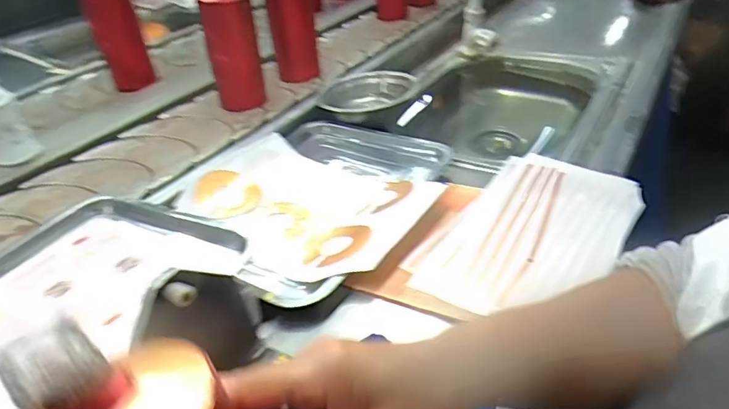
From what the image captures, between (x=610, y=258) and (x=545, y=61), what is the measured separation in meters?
0.626

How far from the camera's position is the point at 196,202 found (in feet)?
2.043

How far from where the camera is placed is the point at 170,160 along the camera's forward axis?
716mm

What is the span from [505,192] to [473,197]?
0.041 meters

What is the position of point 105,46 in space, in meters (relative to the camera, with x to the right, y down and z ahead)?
(-0.484, -0.294, 0.926)

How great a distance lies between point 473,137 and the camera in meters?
0.838

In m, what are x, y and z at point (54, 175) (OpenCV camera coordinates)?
(-0.445, -0.041, 0.708)

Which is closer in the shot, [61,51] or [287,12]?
[287,12]

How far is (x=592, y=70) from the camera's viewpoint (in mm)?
1039

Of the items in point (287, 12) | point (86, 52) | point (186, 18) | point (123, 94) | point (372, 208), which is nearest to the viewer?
point (372, 208)

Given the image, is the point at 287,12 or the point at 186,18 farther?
the point at 186,18

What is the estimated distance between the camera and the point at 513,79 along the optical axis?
1.054m

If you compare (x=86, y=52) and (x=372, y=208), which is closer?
(x=372, y=208)

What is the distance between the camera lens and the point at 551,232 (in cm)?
52.0

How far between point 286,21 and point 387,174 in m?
0.379

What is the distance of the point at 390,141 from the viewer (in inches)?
28.58

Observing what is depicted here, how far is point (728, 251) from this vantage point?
0.882 feet

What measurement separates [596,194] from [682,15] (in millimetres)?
892

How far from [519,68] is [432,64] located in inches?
7.38

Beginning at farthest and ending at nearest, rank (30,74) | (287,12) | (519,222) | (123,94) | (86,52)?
1. (86,52)
2. (30,74)
3. (123,94)
4. (287,12)
5. (519,222)

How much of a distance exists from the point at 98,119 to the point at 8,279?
529mm

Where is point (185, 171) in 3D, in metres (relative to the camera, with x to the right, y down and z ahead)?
(-0.247, -0.045, 0.677)

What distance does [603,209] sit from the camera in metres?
0.549
